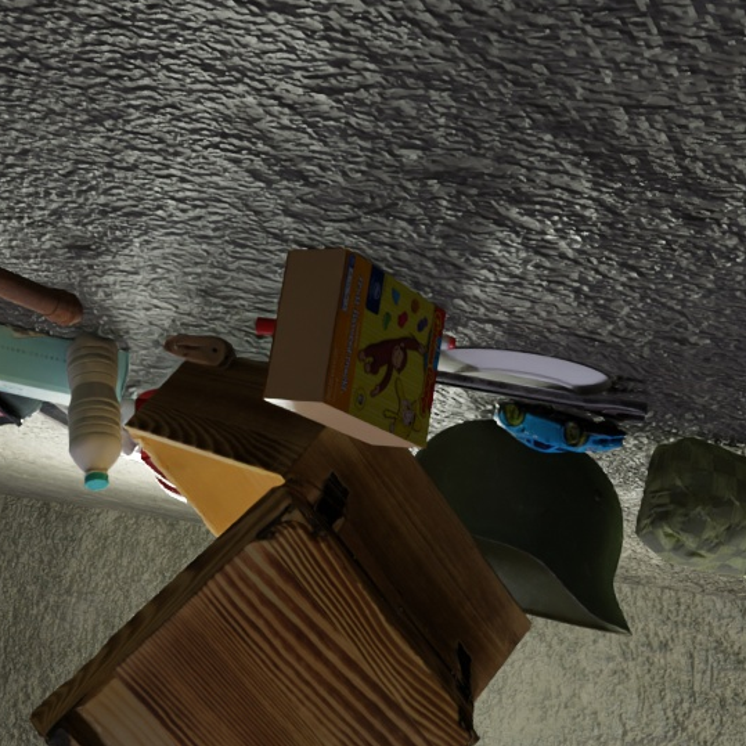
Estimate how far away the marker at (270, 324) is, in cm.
88.1
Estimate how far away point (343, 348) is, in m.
0.736
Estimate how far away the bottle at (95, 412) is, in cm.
105.3
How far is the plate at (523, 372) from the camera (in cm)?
93.1
